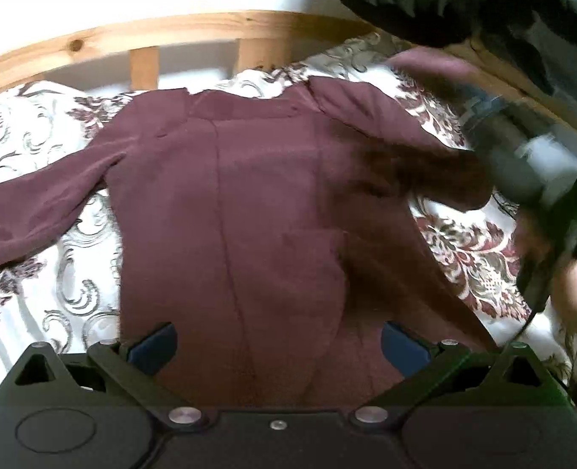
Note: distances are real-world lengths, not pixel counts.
Q: How far are the point at 267,264 and the point at 374,181 from each other?
A: 192 mm.
Q: Could you estimate how far the bed located at 483,247 is from the camera?
A: 362 mm.
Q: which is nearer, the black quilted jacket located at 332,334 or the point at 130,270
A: Not visible.
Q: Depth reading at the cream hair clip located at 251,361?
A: Cream hair clip not visible.
